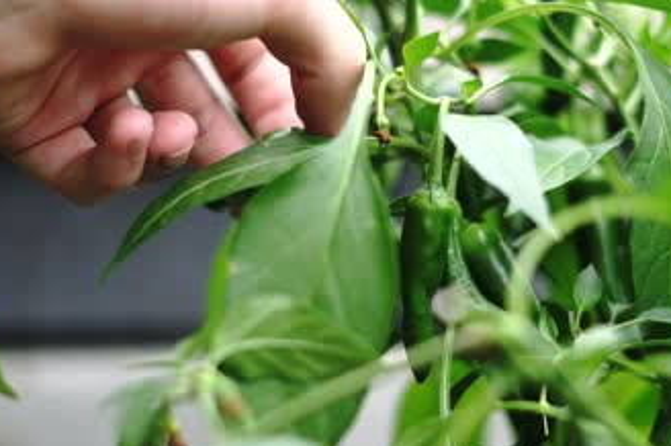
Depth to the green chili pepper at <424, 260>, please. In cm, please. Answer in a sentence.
From the viewpoint of this photo, the green chili pepper at <424, 260> is 62.5 cm away.
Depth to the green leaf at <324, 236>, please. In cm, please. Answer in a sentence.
From the viewpoint of this photo, the green leaf at <324, 236> is 56.5 cm away.
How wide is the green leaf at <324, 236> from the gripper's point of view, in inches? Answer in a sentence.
The breadth of the green leaf at <324, 236> is about 1.9 in.
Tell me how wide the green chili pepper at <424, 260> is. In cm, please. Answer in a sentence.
The green chili pepper at <424, 260> has a width of 1.6 cm.
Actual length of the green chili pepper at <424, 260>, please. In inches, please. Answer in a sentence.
The longest visible dimension of the green chili pepper at <424, 260> is 2.5 in.
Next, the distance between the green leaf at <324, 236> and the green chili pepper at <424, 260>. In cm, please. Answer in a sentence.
A string stretched from the green leaf at <324, 236> to the green chili pepper at <424, 260> would measure 6.8 cm.
